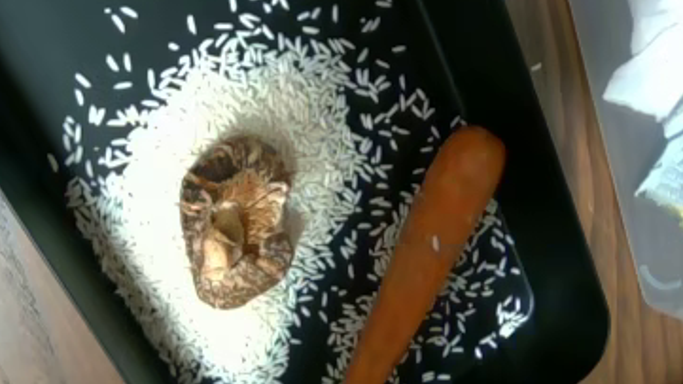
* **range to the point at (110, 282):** 23.2 cm.
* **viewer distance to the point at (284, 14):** 24.5 cm.
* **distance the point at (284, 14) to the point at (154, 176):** 8.2 cm.
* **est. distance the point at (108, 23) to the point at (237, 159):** 6.8 cm.
